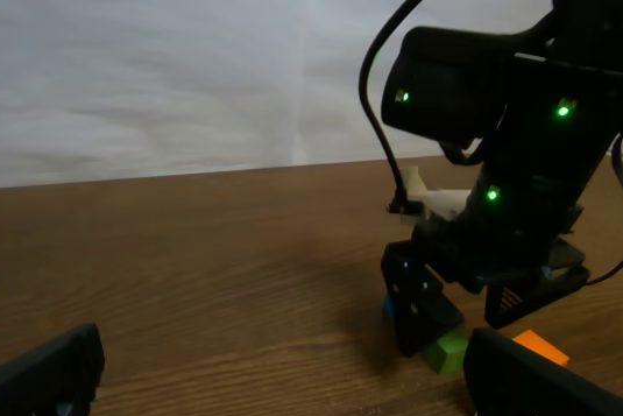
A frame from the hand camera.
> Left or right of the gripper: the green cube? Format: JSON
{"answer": "right"}
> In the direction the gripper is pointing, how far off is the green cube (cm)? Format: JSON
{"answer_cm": 15.9}
